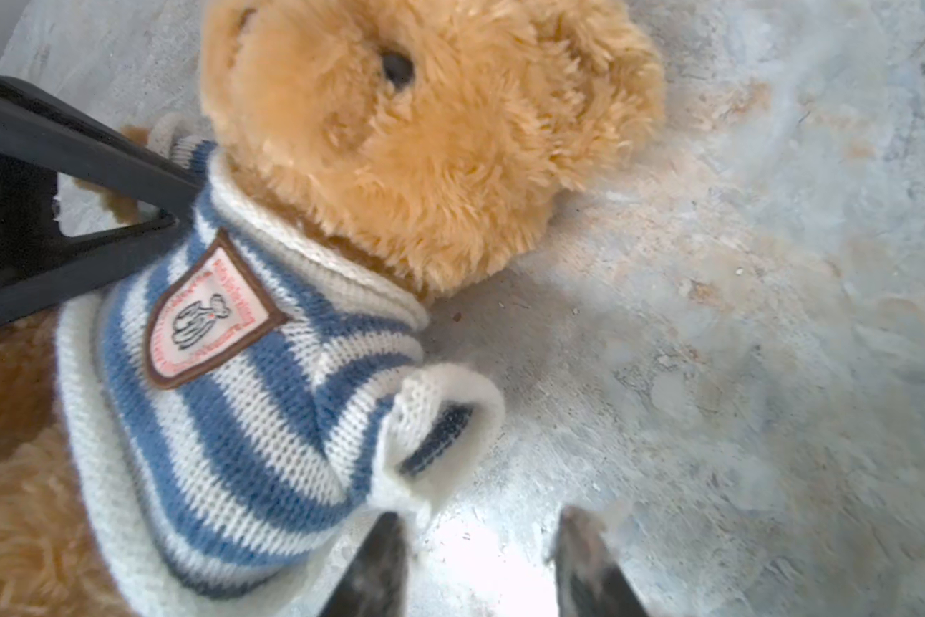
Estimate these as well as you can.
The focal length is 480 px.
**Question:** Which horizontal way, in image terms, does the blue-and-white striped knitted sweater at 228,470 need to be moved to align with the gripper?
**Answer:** right

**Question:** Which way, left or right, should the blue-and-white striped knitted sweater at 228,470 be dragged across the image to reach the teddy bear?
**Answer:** right

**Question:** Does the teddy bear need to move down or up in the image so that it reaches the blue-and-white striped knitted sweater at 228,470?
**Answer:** down

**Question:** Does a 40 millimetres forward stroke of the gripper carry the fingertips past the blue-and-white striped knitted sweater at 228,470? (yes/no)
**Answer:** yes

